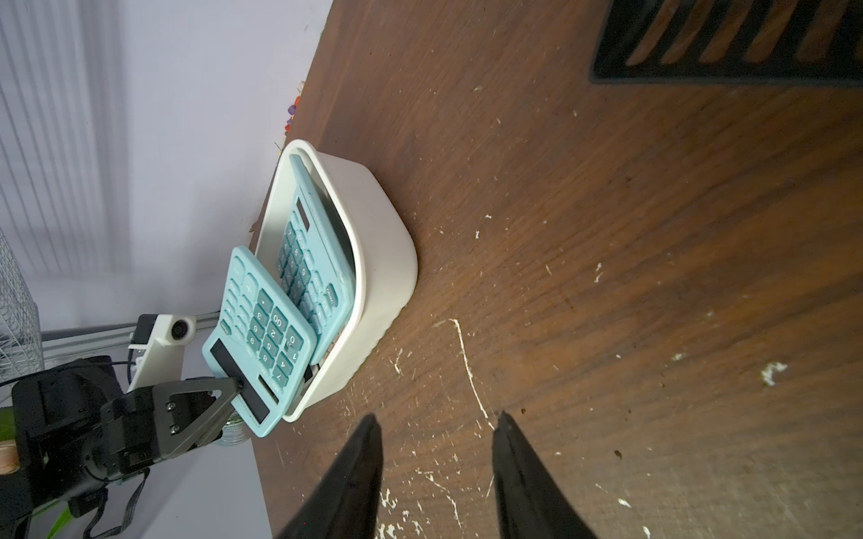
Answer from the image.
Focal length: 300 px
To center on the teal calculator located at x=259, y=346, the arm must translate left.
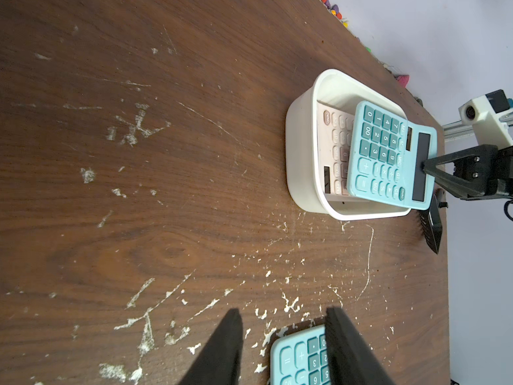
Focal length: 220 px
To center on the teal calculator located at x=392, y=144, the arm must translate right.
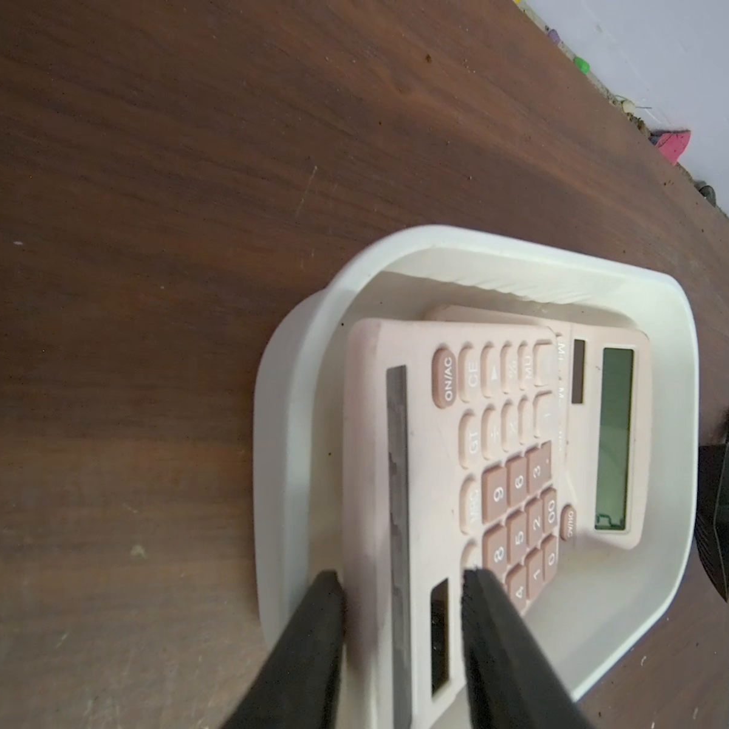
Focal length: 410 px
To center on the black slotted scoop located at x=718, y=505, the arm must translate right.
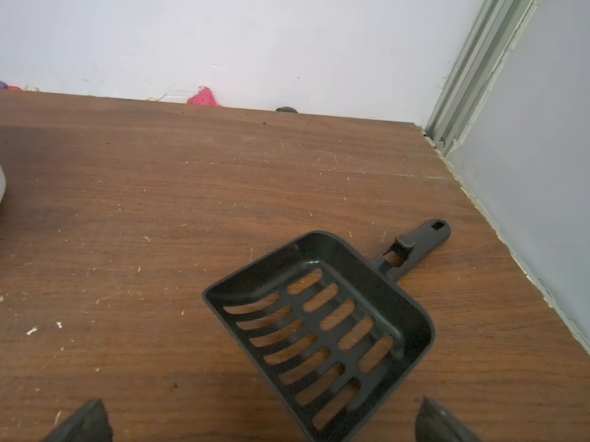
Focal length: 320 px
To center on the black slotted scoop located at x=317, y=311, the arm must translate right.
